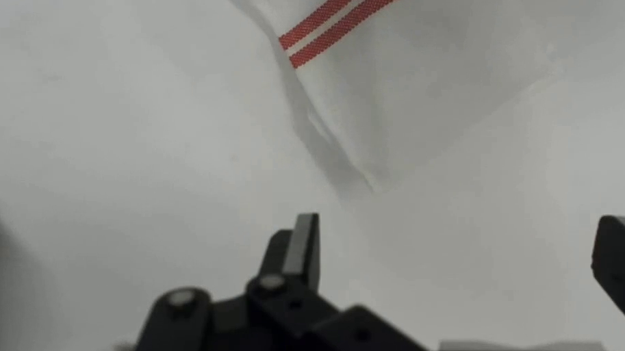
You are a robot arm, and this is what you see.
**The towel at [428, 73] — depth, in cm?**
33.7cm

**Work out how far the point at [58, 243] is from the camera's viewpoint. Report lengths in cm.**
44.3cm

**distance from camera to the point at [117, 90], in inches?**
14.6in

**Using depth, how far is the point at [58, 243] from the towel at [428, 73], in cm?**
33.3cm

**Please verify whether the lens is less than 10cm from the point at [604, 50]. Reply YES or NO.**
NO

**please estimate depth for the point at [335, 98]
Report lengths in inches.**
13.7in

